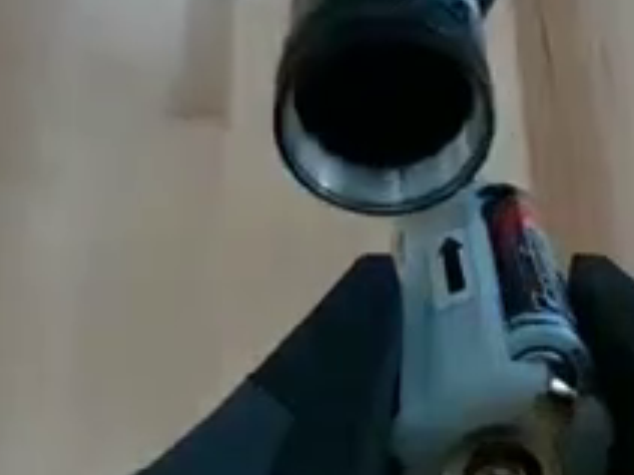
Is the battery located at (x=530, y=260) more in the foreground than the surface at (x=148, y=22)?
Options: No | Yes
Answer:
Yes
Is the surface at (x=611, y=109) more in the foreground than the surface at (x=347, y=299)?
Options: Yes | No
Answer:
No
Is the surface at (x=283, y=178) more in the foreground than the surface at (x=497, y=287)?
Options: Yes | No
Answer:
No
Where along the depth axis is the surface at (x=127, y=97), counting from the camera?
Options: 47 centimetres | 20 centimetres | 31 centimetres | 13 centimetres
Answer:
31 centimetres
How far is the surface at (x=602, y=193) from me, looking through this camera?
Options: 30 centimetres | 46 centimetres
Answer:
30 centimetres
